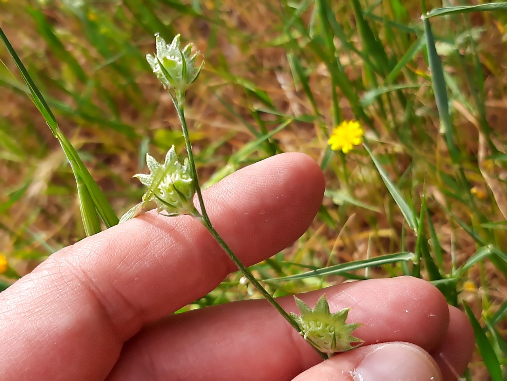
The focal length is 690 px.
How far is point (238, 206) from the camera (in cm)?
15.1
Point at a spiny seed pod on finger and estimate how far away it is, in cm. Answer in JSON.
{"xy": [169, 185], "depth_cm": 11.6}
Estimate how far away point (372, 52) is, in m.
0.161
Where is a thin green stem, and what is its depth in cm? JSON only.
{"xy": [212, 229], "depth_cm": 11.6}
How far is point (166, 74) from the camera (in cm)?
11.5
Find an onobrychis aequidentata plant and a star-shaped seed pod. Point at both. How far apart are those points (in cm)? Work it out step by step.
Onobrychis aequidentata plant: at (186, 183), depth ~ 11.5 cm
Star-shaped seed pod: at (325, 327), depth ~ 12.7 cm
Gap across the image ~ 3.6 cm
Depth gap = 12.7 - 11.5 = 1.2 cm
Distance = sqrt(gap across the image**2 + depth gap**2) = sqrt(3.6**2 + 1.2**2) = 3.8 cm
